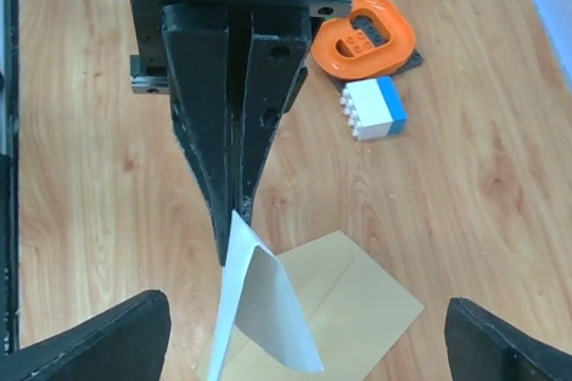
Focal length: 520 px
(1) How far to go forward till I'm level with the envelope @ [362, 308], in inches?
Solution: 8.9 inches
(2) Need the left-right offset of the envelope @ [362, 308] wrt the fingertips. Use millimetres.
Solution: Right by 44 millimetres
